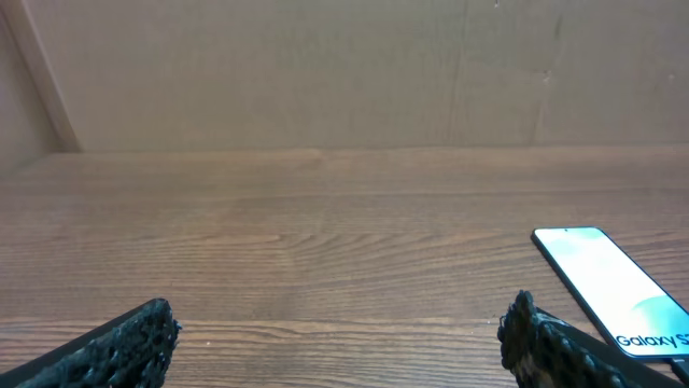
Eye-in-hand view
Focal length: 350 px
Query: Looking at the image, does the phone sit to the right of the end effector? Answer yes or no.
Result: Yes
Query: Distance from the jaw tips to the phone along the approach axis? Measure in m. Reply in plain English.
Result: In the gripper's forward direction, the gap from the tips to the phone measures 0.137m.
Query: As viewed from the wrist camera, by how much is the phone above or below the gripper's line? Measure in m. Reply in plain English.
Result: From the hand camera's perspective, the phone is offset from the gripper centerline by 0.141m down.
